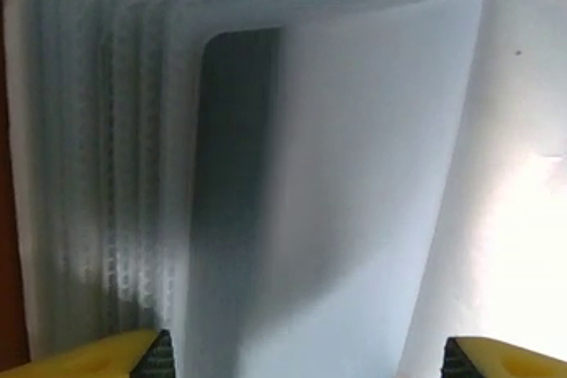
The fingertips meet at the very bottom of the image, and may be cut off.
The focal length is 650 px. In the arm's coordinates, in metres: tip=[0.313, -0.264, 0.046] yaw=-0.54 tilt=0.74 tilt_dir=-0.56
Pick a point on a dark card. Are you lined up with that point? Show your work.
Dark card: at (230, 223)
Going straight down, the gripper lands at: (281, 341)
Offset right in the picture: about -0.008 m
Offset up in the picture: about 0.025 m
Picture right, in the arm's axes = (cos(yaw), sin(yaw)) = (cos(-0.54), sin(-0.54)) = (0.858, -0.514)
Picture up, in the arm's axes = (-sin(yaw), cos(yaw)) = (0.514, 0.858)
Move = offset right * picture right + offset up * picture up = -0.008 * (0.858, -0.514) + 0.025 * (0.514, 0.858) = (0.006, 0.026) m
New position = tip + move = (0.313, -0.264) + (0.006, 0.026) = (0.319, -0.238) m
Length of the move = sqrt(0.006^2 + 0.026^2) = 0.027 m
Lined up (within 0.02 m)? 0.027 >= 0.02, so no
